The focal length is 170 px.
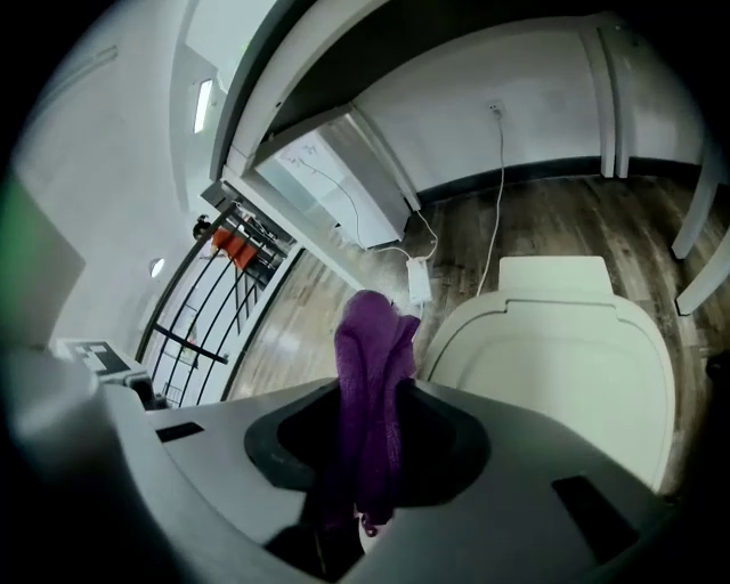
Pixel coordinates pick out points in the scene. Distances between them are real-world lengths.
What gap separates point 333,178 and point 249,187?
1.623ft

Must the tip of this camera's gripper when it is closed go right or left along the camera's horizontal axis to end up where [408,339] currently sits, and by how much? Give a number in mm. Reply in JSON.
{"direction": "right", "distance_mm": 32}

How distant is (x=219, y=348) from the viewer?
1.495 meters

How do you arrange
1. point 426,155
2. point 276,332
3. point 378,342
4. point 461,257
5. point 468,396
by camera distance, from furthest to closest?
point 276,332, point 426,155, point 461,257, point 378,342, point 468,396

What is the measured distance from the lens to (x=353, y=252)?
1225 millimetres

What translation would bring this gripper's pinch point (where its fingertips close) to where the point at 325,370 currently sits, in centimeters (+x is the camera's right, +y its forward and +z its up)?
(-19.4, 64.9, -30.2)

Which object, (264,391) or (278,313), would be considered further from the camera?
(278,313)

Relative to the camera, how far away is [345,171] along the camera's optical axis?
2.185ft

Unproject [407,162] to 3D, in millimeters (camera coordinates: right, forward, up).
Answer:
(218, 809, 737)

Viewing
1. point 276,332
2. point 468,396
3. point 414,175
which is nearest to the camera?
point 468,396

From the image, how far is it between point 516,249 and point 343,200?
795mm

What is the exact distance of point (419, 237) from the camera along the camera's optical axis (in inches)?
34.25

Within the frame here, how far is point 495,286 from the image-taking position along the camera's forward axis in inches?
19.60

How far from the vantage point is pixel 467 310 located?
136 mm

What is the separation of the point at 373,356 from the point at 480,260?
2.175ft

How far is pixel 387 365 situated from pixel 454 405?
0.139 feet

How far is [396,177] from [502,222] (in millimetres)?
612

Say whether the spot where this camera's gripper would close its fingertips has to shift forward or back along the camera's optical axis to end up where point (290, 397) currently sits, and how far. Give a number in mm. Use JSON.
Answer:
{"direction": "back", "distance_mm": 34}

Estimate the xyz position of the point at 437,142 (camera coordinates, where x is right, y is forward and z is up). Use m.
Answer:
(0.340, 0.652, 0.755)

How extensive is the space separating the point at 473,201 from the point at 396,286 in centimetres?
62.5

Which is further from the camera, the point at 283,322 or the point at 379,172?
the point at 283,322

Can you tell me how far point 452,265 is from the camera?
65.2cm

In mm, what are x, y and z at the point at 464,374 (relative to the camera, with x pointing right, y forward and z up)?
(70, 109, -58)

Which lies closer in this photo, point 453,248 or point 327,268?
point 453,248

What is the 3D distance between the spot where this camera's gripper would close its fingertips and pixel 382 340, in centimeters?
3.0

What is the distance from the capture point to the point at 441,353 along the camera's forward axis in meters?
0.130

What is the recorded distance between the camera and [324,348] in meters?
0.840
